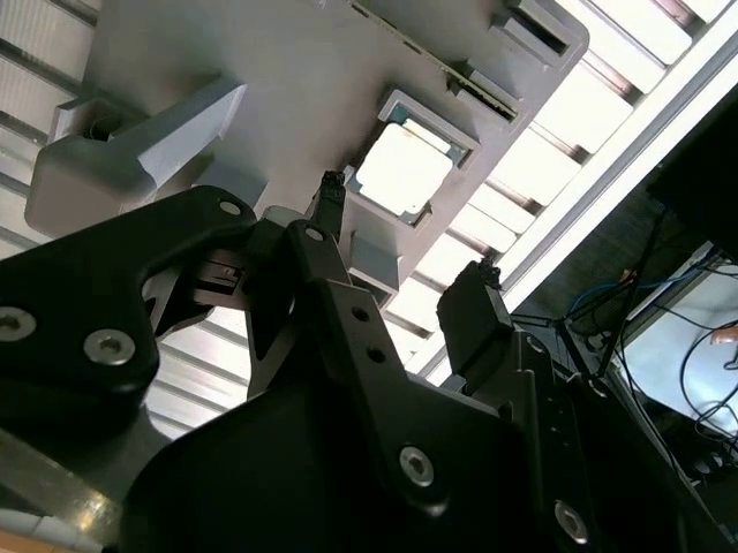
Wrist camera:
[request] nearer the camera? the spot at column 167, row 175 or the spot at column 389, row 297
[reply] the spot at column 167, row 175
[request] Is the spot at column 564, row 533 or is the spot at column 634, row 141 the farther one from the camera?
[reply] the spot at column 634, row 141
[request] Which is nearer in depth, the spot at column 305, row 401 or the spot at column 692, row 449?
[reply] the spot at column 305, row 401
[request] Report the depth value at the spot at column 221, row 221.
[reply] approximately 4.0 in
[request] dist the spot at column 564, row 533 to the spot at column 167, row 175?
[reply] approximately 6.8 in
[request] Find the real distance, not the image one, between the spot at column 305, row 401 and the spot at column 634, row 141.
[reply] approximately 10.5 in
